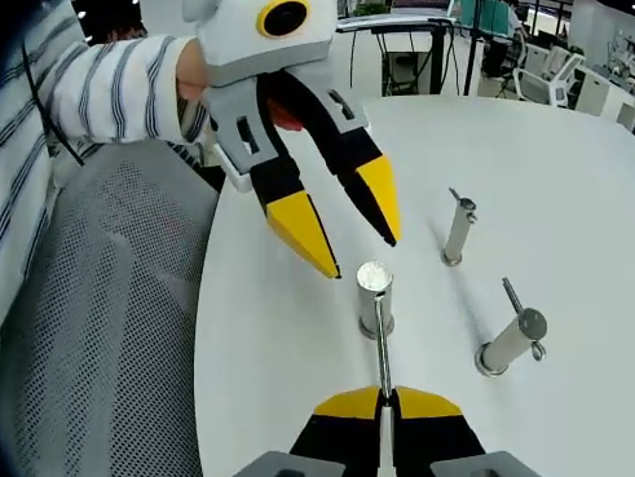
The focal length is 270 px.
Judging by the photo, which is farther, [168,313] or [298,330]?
[168,313]

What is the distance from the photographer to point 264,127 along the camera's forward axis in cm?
14.0

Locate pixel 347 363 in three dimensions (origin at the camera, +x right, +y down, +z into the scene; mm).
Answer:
(18, 86, 174)

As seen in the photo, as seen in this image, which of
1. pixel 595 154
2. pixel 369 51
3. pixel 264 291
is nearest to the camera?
pixel 264 291

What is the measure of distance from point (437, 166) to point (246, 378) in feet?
1.01

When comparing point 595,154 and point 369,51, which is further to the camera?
point 369,51

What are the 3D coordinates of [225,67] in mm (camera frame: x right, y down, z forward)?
(-54, -92, 122)

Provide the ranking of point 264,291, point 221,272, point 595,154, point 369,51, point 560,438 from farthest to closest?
point 369,51 > point 595,154 > point 221,272 > point 264,291 > point 560,438

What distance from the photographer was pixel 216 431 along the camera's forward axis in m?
0.15

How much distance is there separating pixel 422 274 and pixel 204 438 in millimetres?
219

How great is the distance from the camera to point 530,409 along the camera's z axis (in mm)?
116

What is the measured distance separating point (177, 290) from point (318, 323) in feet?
0.52

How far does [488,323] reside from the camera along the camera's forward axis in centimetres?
16.9

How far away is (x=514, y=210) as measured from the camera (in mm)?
241

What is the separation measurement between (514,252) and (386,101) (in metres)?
0.39

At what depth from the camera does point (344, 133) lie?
147 mm

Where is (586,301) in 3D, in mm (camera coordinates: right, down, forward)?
(238, 51, 152)

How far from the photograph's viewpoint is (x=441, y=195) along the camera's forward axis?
0.27 metres

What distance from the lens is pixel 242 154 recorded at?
0.441ft

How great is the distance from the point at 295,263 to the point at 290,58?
0.17 m

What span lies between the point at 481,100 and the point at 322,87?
20.30 inches

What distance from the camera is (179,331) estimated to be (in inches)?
9.31

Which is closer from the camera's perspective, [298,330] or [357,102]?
[357,102]
